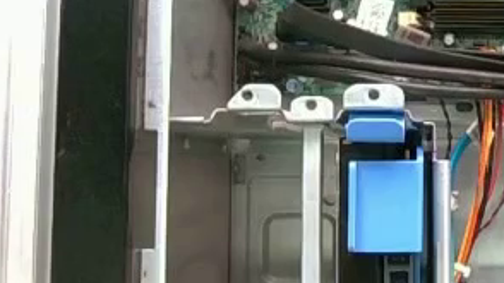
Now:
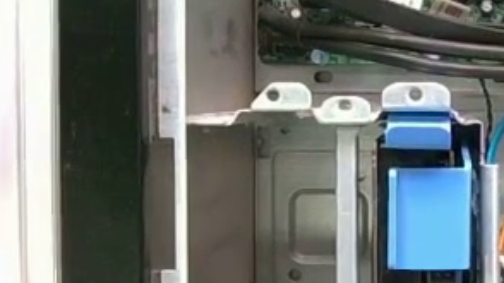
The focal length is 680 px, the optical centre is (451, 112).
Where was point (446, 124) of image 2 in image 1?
[401, 121]
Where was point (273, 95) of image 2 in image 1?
[247, 95]
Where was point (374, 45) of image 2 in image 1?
[342, 68]
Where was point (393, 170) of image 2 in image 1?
[353, 163]
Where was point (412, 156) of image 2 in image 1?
[370, 151]
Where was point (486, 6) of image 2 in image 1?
[448, 39]
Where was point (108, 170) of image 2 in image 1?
[98, 156]
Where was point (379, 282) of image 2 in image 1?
[340, 266]
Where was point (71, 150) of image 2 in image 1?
[65, 138]
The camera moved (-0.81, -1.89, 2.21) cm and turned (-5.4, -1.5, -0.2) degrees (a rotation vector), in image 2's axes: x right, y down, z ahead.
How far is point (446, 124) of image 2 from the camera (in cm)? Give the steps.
Same point in image 1: (401, 121)
Lens distortion: small
Corrected for the turn = (401, 121) rotated by (5.4, 1.5, 0.2) degrees = (419, 57)
Shift in y = 57 - 124 = -67 px
Pixels from centre = 57 - 112 = -55 px
Depth = (focal length * move down - pixels from centre * move ahead) / shift = (680 * (-1.89) - (-55) * 2.21) / (-67) = (-1285.2 - (-121.55)) / (-67) = -1163.65 / (-67) = 17.4 cm
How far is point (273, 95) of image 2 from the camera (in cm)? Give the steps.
Same point in image 1: (247, 95)
Lens distortion: small
Corrected for the turn = (247, 95) rotated by (5.4, 1.5, 0.2) degrees = (265, 30)
Shift in y = 30 - 95 = -65 px
Pixels from centre = 30 - 112 = -82 px
Depth = (focal length * move down - pixels from centre * move ahead) / shift = (680 * (-1.89) - (-82) * 2.21) / (-65) = (-1285.2 - (-181.22)) / (-65) = -1103.98 / (-65) = 17.0 cm
